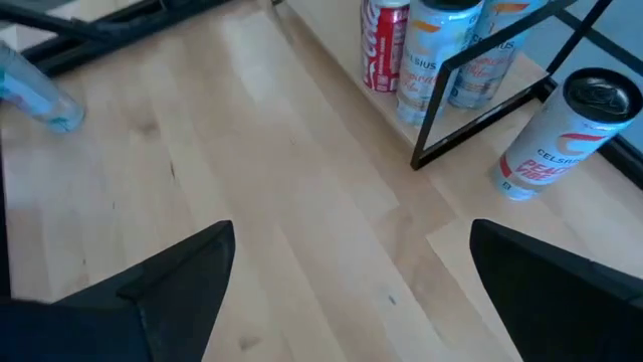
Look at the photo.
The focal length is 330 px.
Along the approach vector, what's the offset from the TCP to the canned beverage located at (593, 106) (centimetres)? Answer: About 16 centimetres, forward only.
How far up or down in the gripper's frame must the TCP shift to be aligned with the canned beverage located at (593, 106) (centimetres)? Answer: The gripper's vertical error to the canned beverage located at (593, 106), expressed in its own frame, is 2 centimetres up.
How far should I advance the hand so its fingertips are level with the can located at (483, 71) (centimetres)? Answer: 26 centimetres ahead.
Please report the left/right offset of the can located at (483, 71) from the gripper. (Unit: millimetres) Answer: For the can located at (483, 71): 155 millimetres to the right.
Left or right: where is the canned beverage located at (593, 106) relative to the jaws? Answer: Right, I think.
